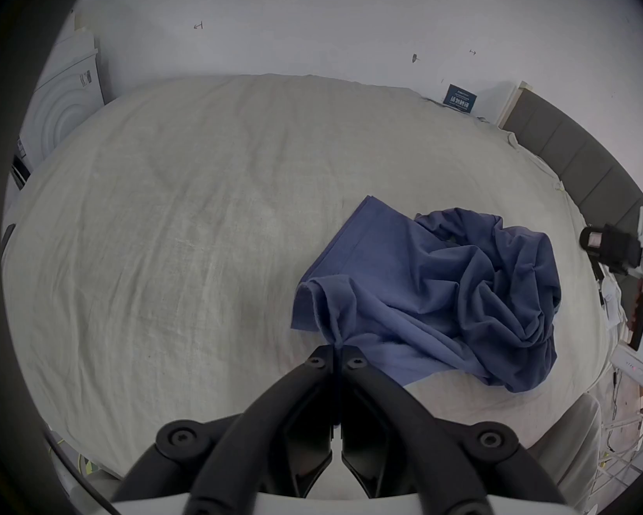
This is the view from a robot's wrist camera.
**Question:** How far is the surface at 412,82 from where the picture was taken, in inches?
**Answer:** 29.9 in

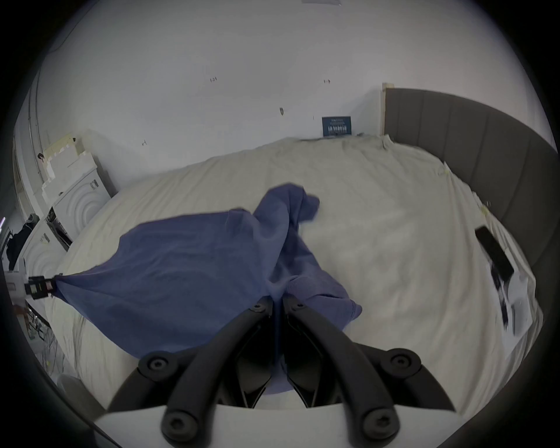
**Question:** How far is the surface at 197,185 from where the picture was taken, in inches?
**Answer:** 22.2 in

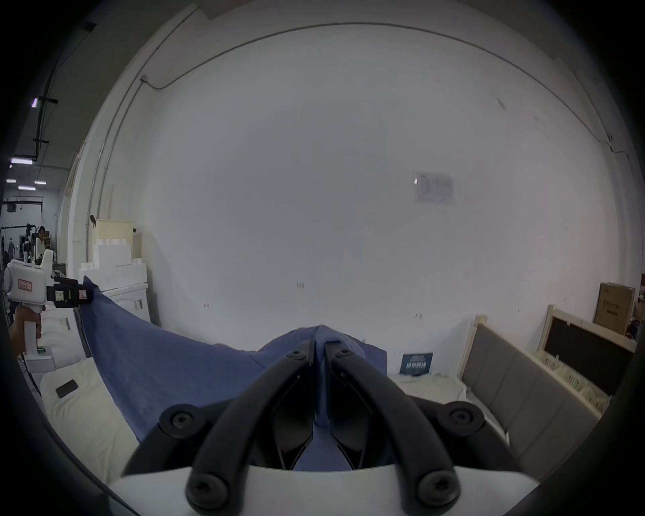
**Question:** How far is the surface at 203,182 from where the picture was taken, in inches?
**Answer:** 40.8 in

